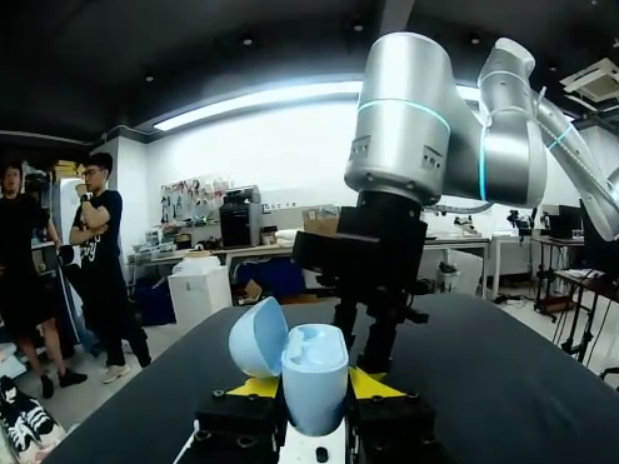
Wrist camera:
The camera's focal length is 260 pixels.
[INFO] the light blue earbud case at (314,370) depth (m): 0.08
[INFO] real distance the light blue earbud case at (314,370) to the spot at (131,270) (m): 3.68
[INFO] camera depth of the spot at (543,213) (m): 2.48
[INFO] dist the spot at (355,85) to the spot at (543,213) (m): 2.87
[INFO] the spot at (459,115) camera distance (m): 0.22
